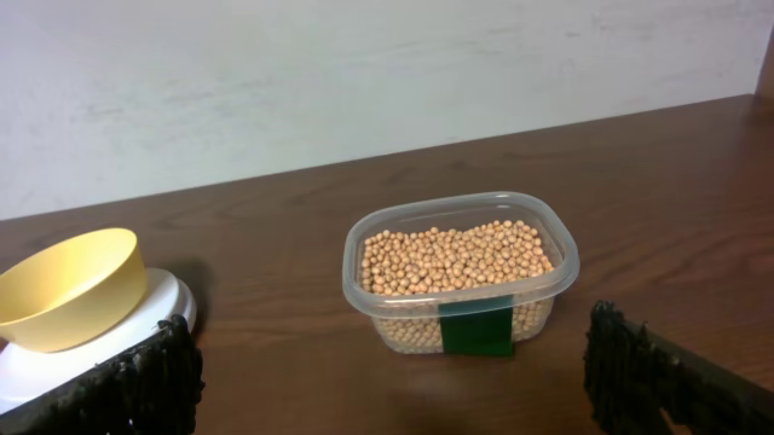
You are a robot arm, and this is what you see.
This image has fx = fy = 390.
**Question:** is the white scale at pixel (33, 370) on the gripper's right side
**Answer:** nope

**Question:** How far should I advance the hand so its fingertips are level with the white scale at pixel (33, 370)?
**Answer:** ~14.5 centimeters

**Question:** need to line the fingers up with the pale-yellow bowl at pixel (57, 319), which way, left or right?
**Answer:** left

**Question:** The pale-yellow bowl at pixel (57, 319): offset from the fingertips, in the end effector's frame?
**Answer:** 23.4 centimeters to the left, 11.2 centimeters down, 14.8 centimeters forward

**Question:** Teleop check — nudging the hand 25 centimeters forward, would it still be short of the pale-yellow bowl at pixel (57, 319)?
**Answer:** nope

